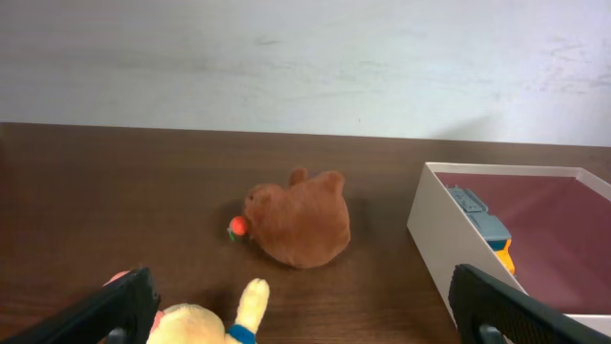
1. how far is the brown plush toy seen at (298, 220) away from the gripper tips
20.2 centimeters
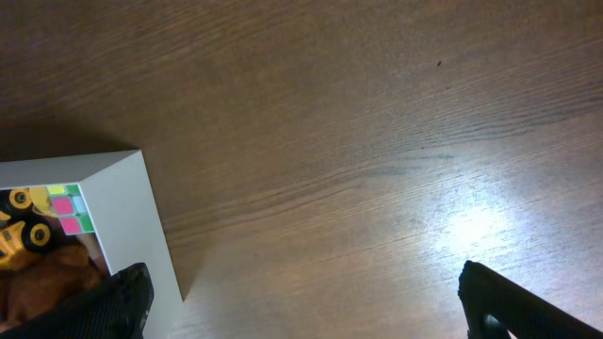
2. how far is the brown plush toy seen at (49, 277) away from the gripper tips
31.5 centimeters
